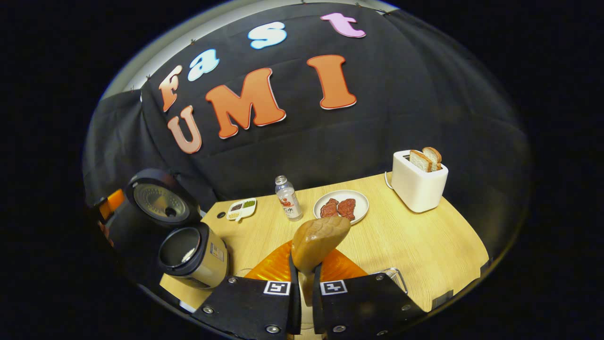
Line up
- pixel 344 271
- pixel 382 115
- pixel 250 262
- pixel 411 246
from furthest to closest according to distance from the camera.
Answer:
pixel 382 115 → pixel 250 262 → pixel 411 246 → pixel 344 271

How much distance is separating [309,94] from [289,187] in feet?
1.47

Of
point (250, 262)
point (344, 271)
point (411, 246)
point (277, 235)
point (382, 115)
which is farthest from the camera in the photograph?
point (382, 115)

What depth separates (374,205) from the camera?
1.653 feet

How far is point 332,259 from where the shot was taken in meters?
0.10

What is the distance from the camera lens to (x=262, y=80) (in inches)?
20.94

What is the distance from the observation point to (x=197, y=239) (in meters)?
0.32

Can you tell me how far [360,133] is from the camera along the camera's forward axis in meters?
0.63

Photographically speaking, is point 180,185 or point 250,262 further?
point 250,262

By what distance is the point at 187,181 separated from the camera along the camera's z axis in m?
0.80

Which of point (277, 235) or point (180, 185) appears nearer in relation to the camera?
point (180, 185)

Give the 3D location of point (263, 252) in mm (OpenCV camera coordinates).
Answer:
(-129, 295, 424)

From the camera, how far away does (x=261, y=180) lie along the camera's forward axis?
2.620ft

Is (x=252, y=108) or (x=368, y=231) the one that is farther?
(x=252, y=108)

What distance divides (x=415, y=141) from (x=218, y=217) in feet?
3.74

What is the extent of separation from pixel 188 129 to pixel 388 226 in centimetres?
102.8

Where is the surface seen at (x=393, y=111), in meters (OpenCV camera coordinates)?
(0.423, -0.327, 0.555)

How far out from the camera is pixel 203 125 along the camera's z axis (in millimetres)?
628

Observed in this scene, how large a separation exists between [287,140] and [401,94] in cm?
62.2

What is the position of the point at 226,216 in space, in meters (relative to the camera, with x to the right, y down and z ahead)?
(-0.401, 0.255, 0.693)

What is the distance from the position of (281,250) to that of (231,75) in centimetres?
77.9

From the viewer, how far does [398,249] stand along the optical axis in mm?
297

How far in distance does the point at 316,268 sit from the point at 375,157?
70.3cm
